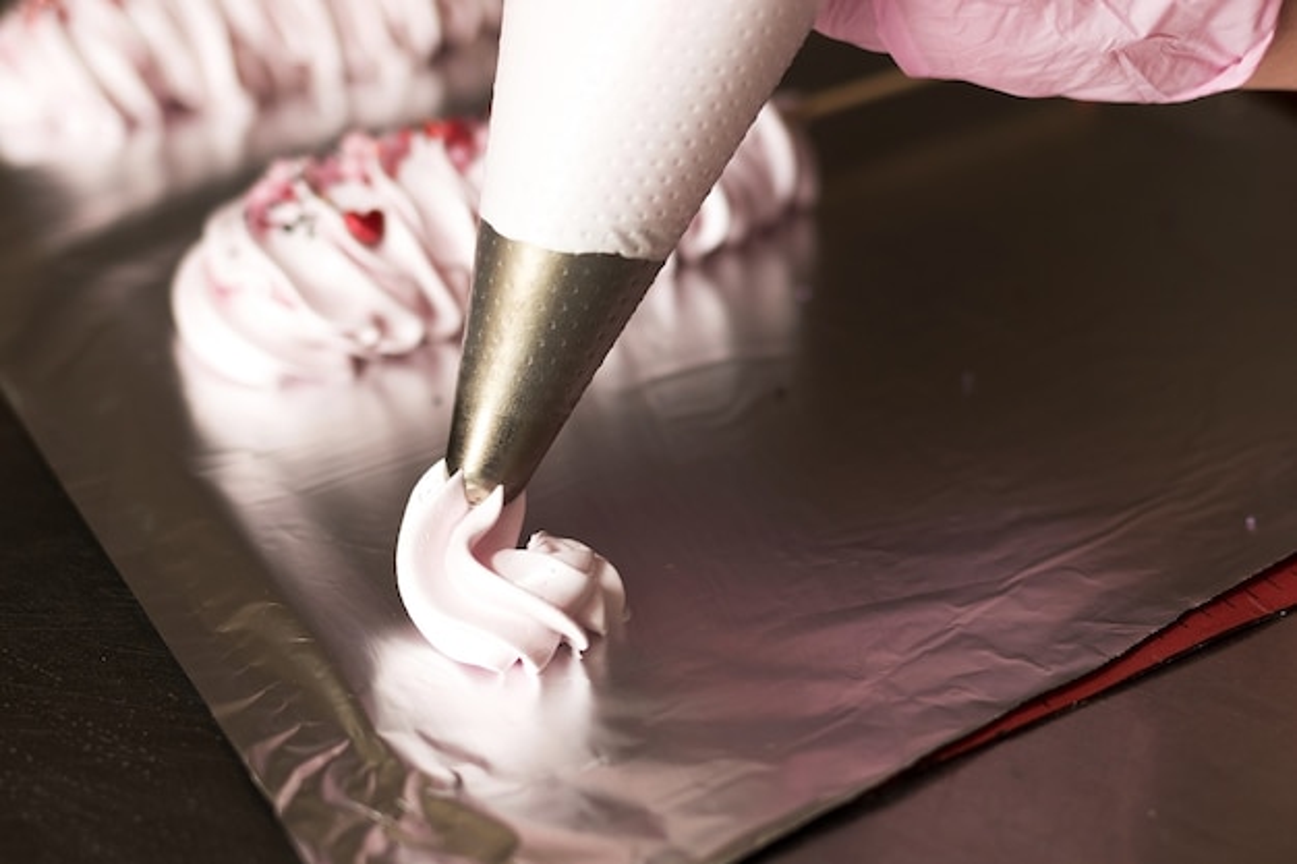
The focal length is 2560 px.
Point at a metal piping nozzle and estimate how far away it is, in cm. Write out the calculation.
Location: (533, 353)
Endpoints: (467, 494), (579, 253)
Size in pixels = sqrt((579 - 467)^2 + (494 - 253)^2) = 266 px
Real size ≈ 4.0 cm
Distance = focal length * real size / size in pixels = 2560 * 4.0 / 266 = 38.5 cm
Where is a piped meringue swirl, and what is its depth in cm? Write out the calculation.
Location: (402, 249)
Endpoints: (173, 299), (806, 156)
Size in pixels = sqrt((806 - 173)^2 + (299 - 156)^2) = 649 px
Real size ≈ 12.1 cm
Distance = focal length * real size / size in pixels = 2560 * 12.1 / 649 = 47.7 cm
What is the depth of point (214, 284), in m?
0.48
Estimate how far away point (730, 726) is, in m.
0.40
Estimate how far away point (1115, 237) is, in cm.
52.1
